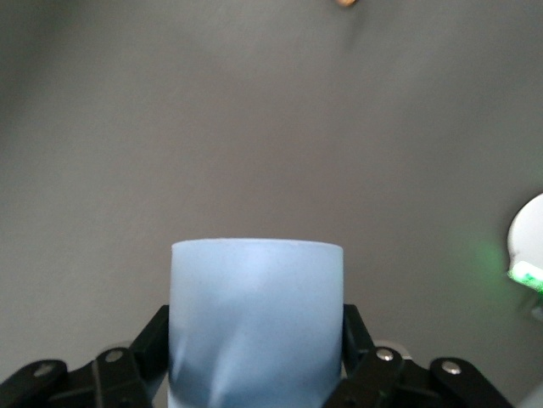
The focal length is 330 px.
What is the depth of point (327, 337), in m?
0.129
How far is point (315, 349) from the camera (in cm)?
12.5
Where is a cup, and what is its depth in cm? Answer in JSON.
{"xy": [257, 303], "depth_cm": 11.4}
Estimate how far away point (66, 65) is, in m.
0.474
